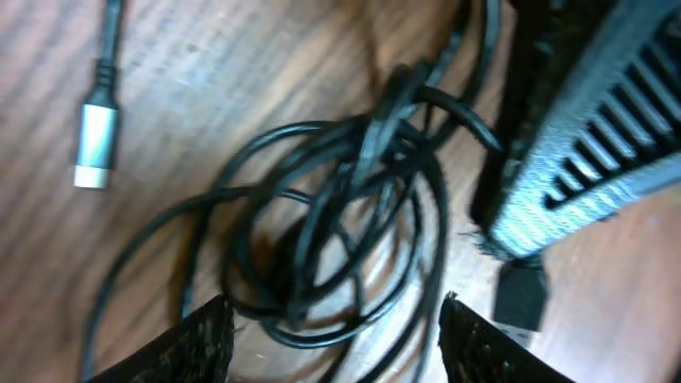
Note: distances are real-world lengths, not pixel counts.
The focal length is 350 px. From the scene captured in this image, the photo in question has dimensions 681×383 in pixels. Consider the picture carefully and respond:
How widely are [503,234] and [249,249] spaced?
3.64 inches

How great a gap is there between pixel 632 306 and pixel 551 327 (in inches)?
3.21

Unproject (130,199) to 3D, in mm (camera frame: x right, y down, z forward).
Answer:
(-78, 3, 126)

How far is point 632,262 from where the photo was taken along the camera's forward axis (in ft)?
0.788

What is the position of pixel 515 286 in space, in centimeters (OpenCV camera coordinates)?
(5.7, 3.1, 11.3)

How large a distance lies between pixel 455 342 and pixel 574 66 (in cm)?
7.1

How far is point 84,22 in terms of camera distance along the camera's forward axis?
0.116 m

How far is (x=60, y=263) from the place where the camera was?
0.120m

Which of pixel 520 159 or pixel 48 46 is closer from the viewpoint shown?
pixel 520 159

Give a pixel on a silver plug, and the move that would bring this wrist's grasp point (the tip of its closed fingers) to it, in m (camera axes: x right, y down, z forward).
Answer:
(92, 144), offset (-0.085, -0.050, 0.023)

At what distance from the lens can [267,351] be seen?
0.150 metres

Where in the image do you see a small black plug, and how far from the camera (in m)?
(522, 296), 0.112 m

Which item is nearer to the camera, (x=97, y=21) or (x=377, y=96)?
(x=97, y=21)

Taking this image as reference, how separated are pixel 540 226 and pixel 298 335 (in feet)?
0.354

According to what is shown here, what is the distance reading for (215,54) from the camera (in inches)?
5.17

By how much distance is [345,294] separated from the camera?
16.1 centimetres

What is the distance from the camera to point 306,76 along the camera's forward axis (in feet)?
0.476

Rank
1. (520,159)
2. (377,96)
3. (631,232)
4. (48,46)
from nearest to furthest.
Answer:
(520,159)
(48,46)
(377,96)
(631,232)

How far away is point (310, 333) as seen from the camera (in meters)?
0.157
